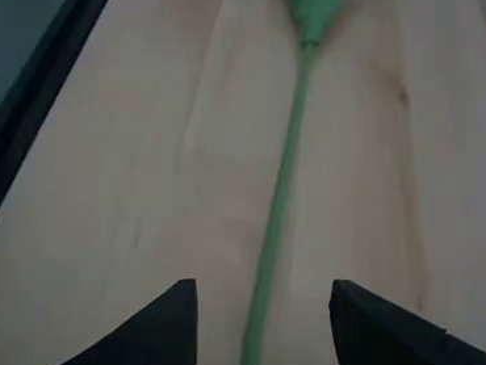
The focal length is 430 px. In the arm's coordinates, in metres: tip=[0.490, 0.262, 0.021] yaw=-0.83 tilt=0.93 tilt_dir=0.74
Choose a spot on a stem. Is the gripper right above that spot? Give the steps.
Stem: at (268, 281)
Where the gripper would land: (262, 328)
Gap right in the image ~ 0.002 m
Gap up in the image ~ 0.016 m
Image right, in the arm's axes = (cos(yaw), sin(yaw)) = (cos(-0.83), sin(-0.83)) = (0.675, -0.738)
Image up, in the arm's axes = (-sin(yaw), cos(yaw)) = (0.738, 0.675)
Move = gap right * image right + gap up * image up = 0.002 * (0.675, -0.738) + 0.016 * (0.738, 0.675) = (0.013, 0.009) m
New position = tip + move = (0.490, 0.262) + (0.013, 0.009) = (0.503, 0.271) m
Distance to move = sqrt(0.013**2 + 0.009**2) = 0.016 m
Lined up (within 0.02 m)? 0.016 < 0.02, so yes
